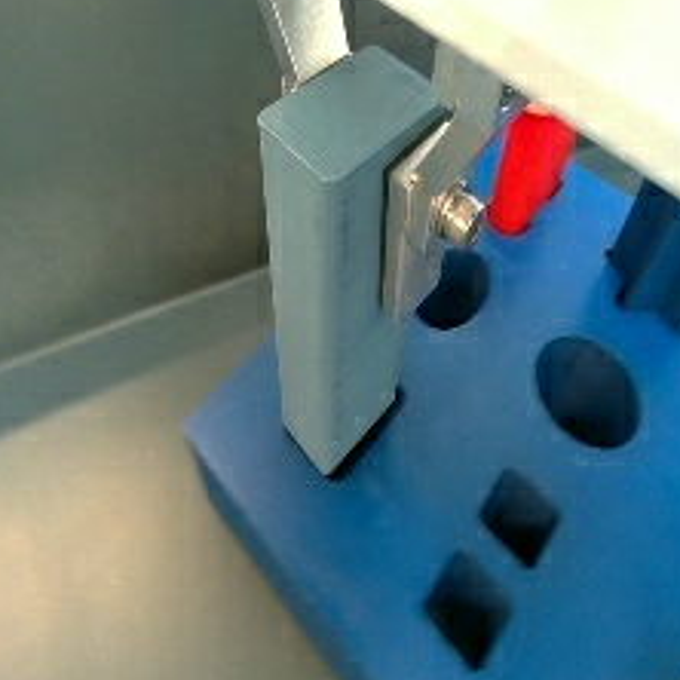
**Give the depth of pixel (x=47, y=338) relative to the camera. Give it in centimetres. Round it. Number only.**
26

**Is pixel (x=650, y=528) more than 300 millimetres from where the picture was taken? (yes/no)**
no

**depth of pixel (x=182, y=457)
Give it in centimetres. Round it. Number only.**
23

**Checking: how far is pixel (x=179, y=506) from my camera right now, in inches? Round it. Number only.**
9

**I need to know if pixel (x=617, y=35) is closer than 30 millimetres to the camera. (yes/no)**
no

